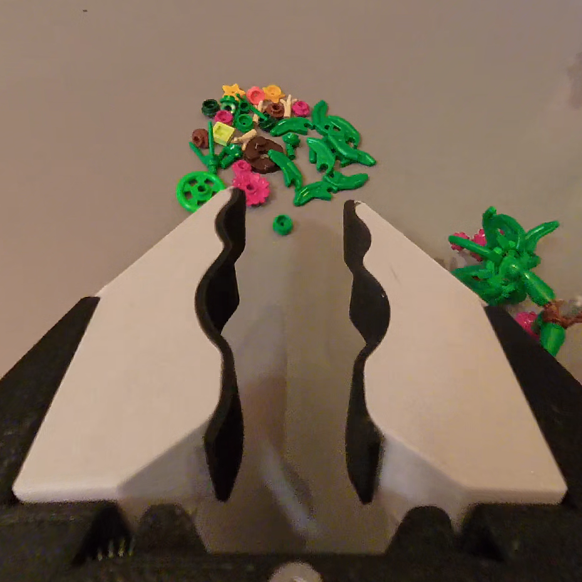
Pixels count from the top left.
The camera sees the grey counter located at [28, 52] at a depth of 21 cm.
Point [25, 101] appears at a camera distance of 20 cm.
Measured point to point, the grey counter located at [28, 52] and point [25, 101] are 3 cm apart.
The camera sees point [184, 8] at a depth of 23 cm.
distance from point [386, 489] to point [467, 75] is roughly 23 cm
